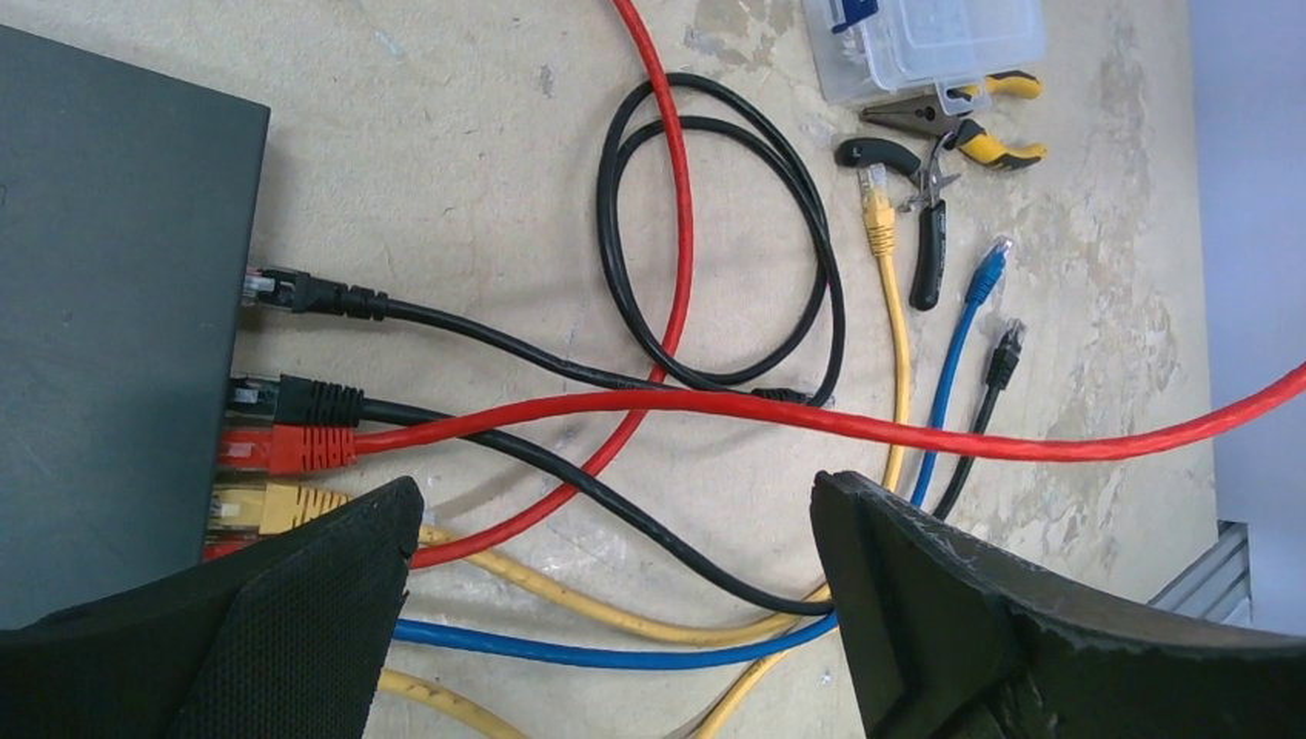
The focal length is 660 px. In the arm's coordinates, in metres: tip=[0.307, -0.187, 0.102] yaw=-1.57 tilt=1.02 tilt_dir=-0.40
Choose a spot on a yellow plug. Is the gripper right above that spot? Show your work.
Yellow plug: pixel (877, 208)
Going straight down, the gripper lands at: (515, 464)
Error right in the picture ≈ 0.186 m
Error up in the picture ≈ 0.118 m
Picture right, in the arm's axes = (cos(yaw), sin(yaw)) = (cos(-1.57), sin(-1.57)) = (0.001, -1.000)
Picture up, in the arm's axes = (-sin(yaw), cos(yaw)) = (1.000, 0.001)
Move = error right * picture right + error up * picture up = 0.186 * (0.001, -1.000) + 0.118 * (1.000, 0.001) = (0.118, -0.186) m
Goal = tip + move = (0.307, -0.187) + (0.118, -0.186) = (0.425, -0.373) m
Length of the move = sqrt(0.118^2 + (-0.186)^2) = 0.220 m
Lined up (within 0.02 m)? 0.220 >= 0.02, so no
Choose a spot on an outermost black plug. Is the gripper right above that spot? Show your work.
Outermost black plug: pixel (1004, 361)
Going straight down, the gripper lands at: (515, 464)
Error right in the picture ≈ 0.294 m
Error up in the picture ≈ 0.049 m
Picture right, in the arm's axes = (cos(yaw), sin(yaw)) = (cos(-1.57), sin(-1.57)) = (0.001, -1.000)
Picture up, in the arm's axes = (-sin(yaw), cos(yaw)) = (1.000, 0.001)
Move = error right * picture right + error up * picture up = 0.294 * (0.001, -1.000) + 0.049 * (1.000, 0.001) = (0.049, -0.294) m
Goal = tip + move = (0.307, -0.187) + (0.049, -0.294) = (0.356, -0.481) m
Length of the move = sqrt(0.049^2 + (-0.294)^2) = 0.298 m
Lined up (within 0.02 m)? 0.298 >= 0.02, so no
